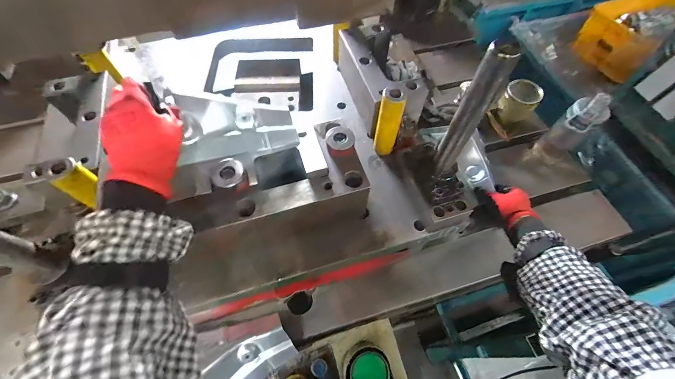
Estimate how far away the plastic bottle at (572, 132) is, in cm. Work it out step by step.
Endpoints: (532, 160), (608, 93)
True span ≈ 23.9 cm
Span in pixels = √((608 − 532)² + (160 − 93)²) = 101 px
Focal length ≈ 300 px
Distance = focal length × true span / span in pixels = 300 × 23.9 / 101 = 71.0 cm
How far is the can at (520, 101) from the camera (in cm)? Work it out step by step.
Endpoints: (530, 80), (504, 124)
True span ≈ 12.9 cm
Span in pixels = √((530 − 504)² + (124 − 80)²) = 51 px
Distance = focal length × true span / span in pixels = 300 × 12.9 / 51 = 75.9 cm
